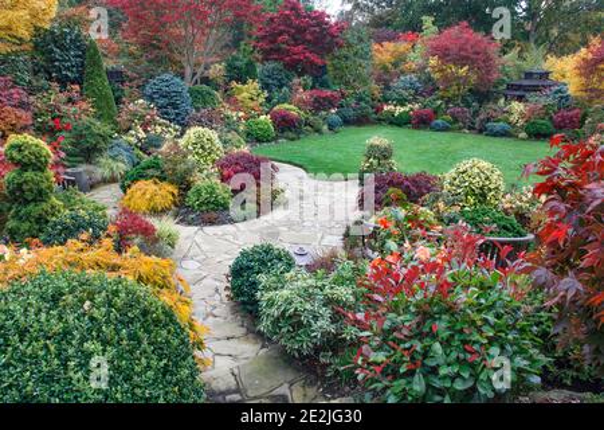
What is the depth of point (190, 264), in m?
5.785
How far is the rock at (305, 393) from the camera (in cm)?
354.5
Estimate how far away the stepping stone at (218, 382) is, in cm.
361.1
